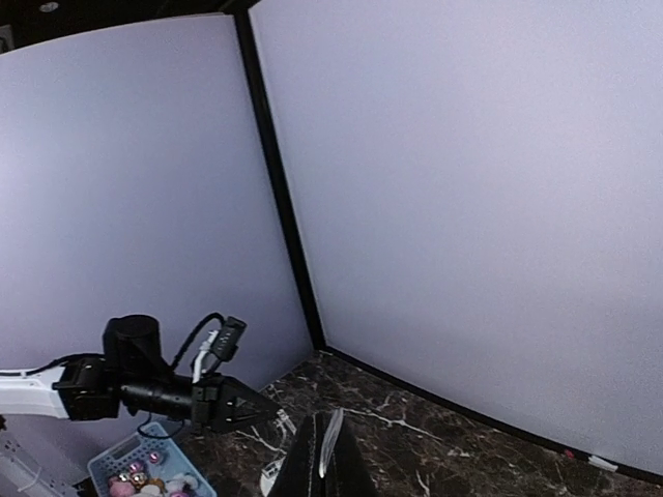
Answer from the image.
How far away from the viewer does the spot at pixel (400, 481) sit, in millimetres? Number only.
60
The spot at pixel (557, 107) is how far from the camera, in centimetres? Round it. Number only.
37
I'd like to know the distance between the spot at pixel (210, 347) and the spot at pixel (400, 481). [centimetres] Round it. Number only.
38
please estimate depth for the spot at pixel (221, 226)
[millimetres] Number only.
800
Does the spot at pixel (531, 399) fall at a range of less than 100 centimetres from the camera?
Yes
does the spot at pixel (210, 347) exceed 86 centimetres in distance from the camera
No
